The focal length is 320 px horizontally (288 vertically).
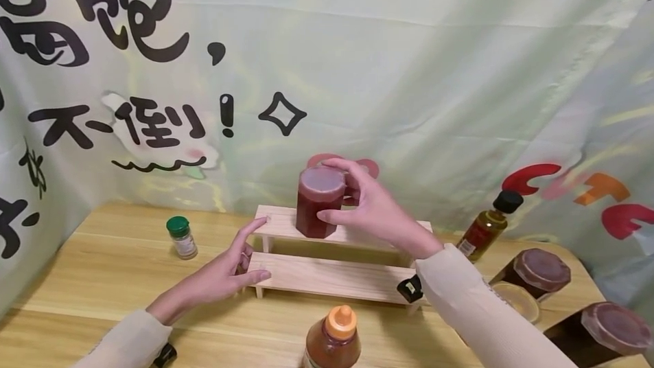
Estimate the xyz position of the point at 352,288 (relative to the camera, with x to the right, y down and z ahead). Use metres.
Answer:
(0.039, 0.182, 0.510)

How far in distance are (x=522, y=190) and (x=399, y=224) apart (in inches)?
11.95

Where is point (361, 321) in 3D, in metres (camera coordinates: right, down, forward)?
(0.054, 0.248, 0.526)

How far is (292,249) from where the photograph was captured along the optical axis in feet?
2.113

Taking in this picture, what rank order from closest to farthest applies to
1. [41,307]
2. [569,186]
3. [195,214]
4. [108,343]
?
[108,343] → [41,307] → [569,186] → [195,214]

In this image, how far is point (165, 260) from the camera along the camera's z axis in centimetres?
57.6

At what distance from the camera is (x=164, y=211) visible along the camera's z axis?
0.677 meters

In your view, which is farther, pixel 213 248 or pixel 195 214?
pixel 195 214

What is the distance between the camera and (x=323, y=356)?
37.9 centimetres

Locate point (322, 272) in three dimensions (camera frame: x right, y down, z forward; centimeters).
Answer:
(-0.8, 16.1, 52.6)

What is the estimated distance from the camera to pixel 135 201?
0.664 metres

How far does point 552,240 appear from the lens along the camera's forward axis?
691mm

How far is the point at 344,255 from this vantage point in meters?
0.632

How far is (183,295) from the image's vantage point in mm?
429

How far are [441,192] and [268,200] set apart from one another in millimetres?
323

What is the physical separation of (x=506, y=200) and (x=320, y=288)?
328 mm

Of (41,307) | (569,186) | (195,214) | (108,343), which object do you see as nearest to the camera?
(108,343)

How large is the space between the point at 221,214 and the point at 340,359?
41.3cm

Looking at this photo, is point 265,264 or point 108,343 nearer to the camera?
point 108,343

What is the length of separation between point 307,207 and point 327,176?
61 mm

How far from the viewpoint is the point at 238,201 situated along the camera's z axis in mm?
653

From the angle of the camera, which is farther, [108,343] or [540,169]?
[540,169]

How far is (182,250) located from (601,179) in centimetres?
71.5
